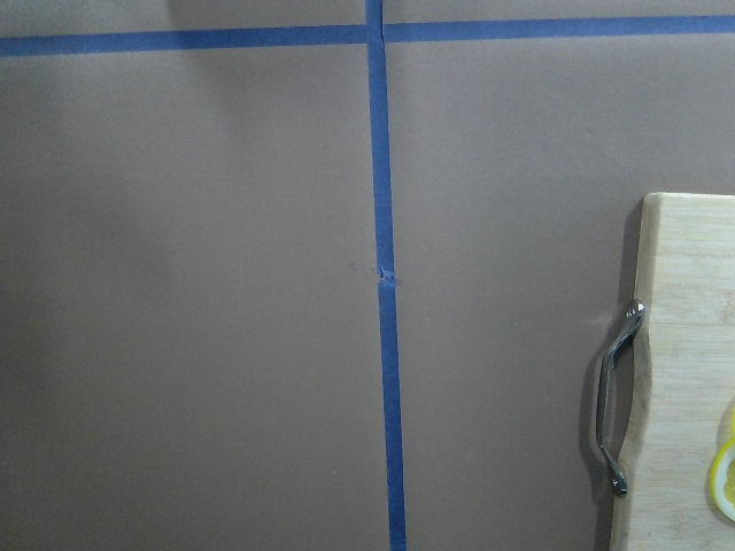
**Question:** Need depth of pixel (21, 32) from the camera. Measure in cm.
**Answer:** Depth: 28.4 cm.

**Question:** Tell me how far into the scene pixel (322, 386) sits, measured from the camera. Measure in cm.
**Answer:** 31.4 cm or so.

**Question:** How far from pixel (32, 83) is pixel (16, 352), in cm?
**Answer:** About 15.0 cm.

